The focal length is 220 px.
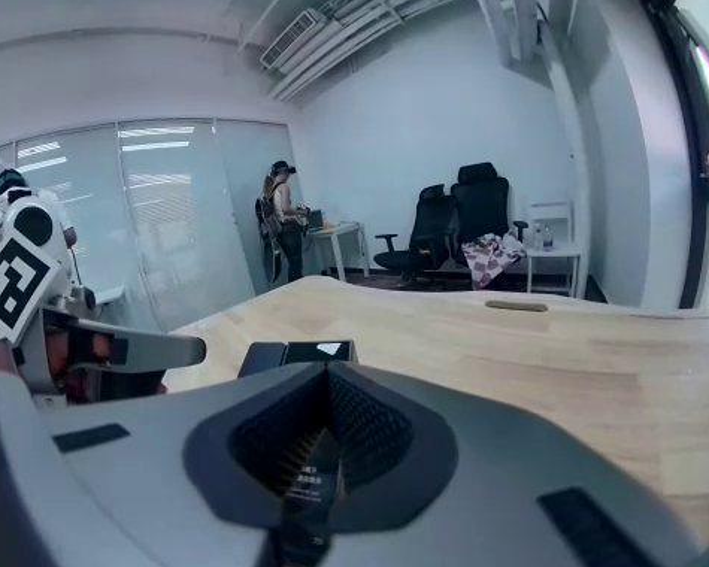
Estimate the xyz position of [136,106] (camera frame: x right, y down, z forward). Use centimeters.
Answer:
(-216.7, -173.3, 122.9)

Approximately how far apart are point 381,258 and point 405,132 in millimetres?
1362

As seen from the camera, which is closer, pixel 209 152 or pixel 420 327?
pixel 420 327

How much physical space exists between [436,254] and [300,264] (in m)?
1.41

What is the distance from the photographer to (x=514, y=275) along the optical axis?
6.543 feet

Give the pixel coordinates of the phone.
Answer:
(294,358)

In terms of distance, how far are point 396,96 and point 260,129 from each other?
1749mm

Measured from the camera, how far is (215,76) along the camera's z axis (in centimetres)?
174.4

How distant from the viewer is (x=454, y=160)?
1.90m

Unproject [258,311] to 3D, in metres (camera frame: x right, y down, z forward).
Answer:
(-0.263, 0.081, 0.596)

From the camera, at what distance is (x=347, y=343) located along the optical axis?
21.8cm

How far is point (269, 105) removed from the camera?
2.37 m

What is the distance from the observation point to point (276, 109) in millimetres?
2456

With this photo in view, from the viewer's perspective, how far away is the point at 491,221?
5.802 ft

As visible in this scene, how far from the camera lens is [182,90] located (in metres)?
1.53

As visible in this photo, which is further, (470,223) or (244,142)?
(244,142)

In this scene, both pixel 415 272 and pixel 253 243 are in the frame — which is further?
pixel 253 243

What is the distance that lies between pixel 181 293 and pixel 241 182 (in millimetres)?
1446
